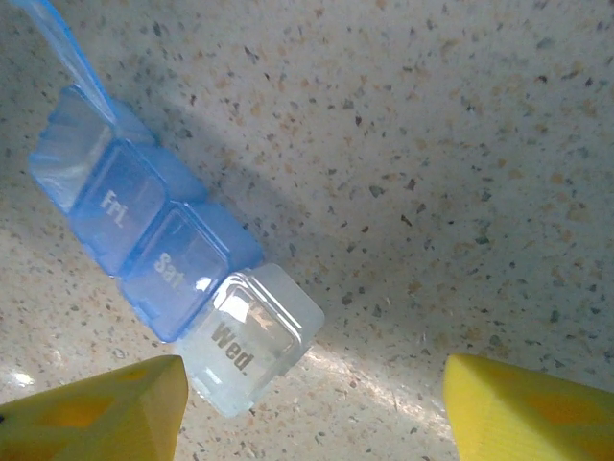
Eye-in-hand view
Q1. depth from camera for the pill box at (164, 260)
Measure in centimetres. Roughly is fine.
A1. Around 11cm.

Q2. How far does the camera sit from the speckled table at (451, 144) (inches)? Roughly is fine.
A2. Depth: 4in.

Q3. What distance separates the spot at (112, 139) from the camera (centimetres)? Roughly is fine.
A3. The spot at (112, 139) sits about 12cm away.

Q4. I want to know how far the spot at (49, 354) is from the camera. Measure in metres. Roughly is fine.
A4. I'd estimate 0.17m.

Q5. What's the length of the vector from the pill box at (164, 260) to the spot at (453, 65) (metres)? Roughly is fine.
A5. Roughly 0.10m.

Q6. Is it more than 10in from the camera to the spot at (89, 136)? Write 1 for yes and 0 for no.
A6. 0

